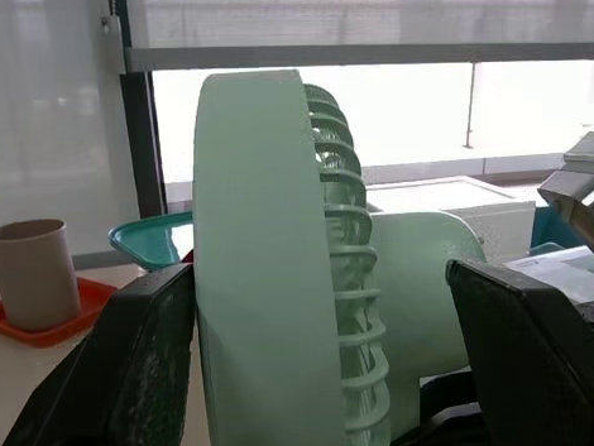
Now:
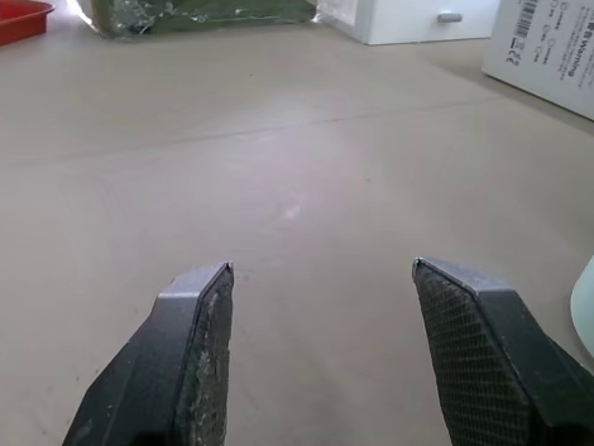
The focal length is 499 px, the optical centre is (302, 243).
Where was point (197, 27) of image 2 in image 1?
hidden
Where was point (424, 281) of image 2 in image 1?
on the gripper
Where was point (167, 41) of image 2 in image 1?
hidden
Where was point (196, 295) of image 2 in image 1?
on the gripper
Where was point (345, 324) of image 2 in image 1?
out of view
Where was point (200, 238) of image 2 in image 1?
out of view
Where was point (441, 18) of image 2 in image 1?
hidden
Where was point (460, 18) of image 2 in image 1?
hidden
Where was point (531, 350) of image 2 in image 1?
on the gripper
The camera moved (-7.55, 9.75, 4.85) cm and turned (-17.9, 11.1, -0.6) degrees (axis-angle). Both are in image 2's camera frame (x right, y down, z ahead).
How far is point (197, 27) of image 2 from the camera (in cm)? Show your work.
Same point in image 1: hidden, so can't triangulate
Estimated depth ≈ 44.9 cm
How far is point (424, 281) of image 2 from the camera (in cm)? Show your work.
Same point in image 1: it moves with the camera, so can't triangulate
Estimated depth ≈ 11.4 cm
